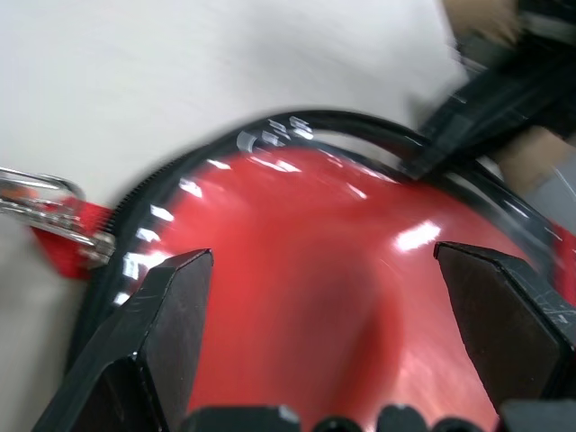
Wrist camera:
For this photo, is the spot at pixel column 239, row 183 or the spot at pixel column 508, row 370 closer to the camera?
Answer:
spot at pixel column 508, row 370
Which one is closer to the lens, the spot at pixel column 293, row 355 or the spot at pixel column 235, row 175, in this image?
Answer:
spot at pixel column 293, row 355
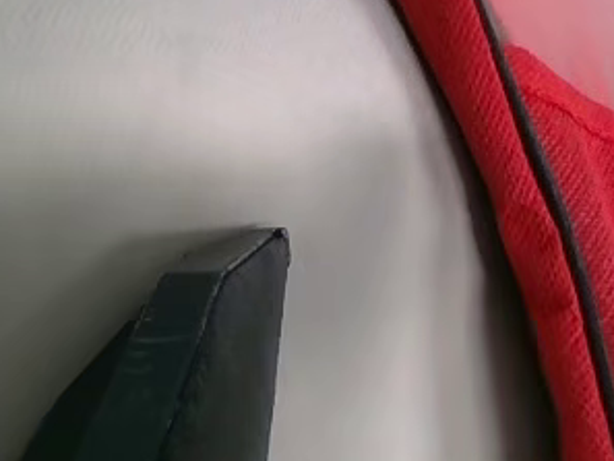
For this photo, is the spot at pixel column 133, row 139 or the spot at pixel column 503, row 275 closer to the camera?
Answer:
spot at pixel column 133, row 139
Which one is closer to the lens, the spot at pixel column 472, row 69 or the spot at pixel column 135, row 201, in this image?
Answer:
spot at pixel column 135, row 201
